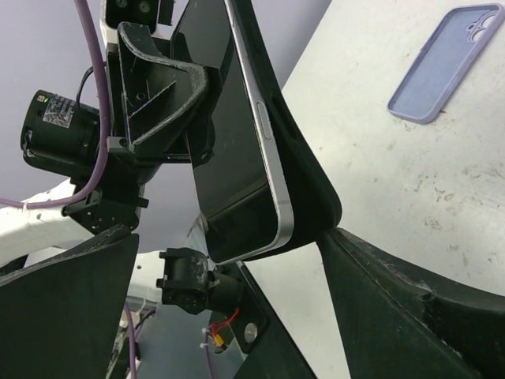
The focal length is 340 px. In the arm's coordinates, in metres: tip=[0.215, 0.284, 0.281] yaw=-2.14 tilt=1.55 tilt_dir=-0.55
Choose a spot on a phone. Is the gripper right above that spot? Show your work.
Phone: pixel (238, 173)
Where the gripper would land: (245, 237)
Offset right in the picture ≈ 0.011 m (measured parallel to the ground, though from here the point appears left of the landing spot)
Offset up in the picture ≈ 0.026 m
Picture right, in the arm's axes = (cos(yaw), sin(yaw)) = (cos(-2.14), sin(-2.14)) = (-0.539, -0.842)
Picture up, in the arm's axes = (-sin(yaw), cos(yaw)) = (0.842, -0.539)
Move = offset right · picture right + offset up · picture up = 0.011 · (-0.539, -0.842) + 0.026 · (0.842, -0.539) = (0.016, -0.023) m
Target = tip + move = (0.215, 0.284) + (0.016, -0.023) = (0.231, 0.261) m
Distance to move = √(0.016² + (-0.023)²) = 0.028 m
Lined up (within 0.02 m)? 0.028 ≥ 0.02, so no
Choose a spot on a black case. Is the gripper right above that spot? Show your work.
Black case: pixel (315, 200)
Where the gripper would land: (245, 237)
Offset right in the picture ≈ 0.033 m
Offset up in the picture ≈ 0.007 m
Picture right, in the arm's axes = (cos(yaw), sin(yaw)) = (cos(-2.14), sin(-2.14)) = (-0.539, -0.842)
Picture up, in the arm's axes = (-sin(yaw), cos(yaw)) = (0.842, -0.539)
Move = offset right · picture right + offset up · picture up = 0.033 · (-0.539, -0.842) + 0.007 · (0.842, -0.539) = (-0.012, -0.032) m
Target = tip + move = (0.215, 0.284) + (-0.012, -0.032) = (0.203, 0.252) m
Distance to move = √((-0.012)² + (-0.032)²) = 0.034 m
Lined up (within 0.02 m)? 0.034 ≥ 0.02, so no
